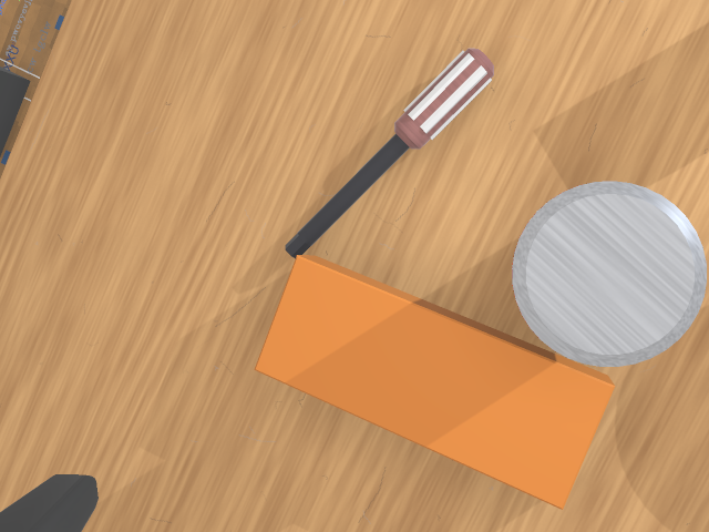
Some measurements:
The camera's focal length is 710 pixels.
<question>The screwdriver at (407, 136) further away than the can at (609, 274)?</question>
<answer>Yes</answer>
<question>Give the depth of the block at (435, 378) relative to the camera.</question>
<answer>Roughly 31.2cm</answer>
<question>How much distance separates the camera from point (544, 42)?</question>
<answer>Roughly 32.8cm</answer>
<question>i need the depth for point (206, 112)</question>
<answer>Roughly 37.0cm</answer>
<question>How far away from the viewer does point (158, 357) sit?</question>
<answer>Roughly 37.8cm</answer>
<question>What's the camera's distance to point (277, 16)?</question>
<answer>Roughly 36.0cm</answer>
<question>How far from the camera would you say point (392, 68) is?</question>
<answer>Roughly 34.6cm</answer>
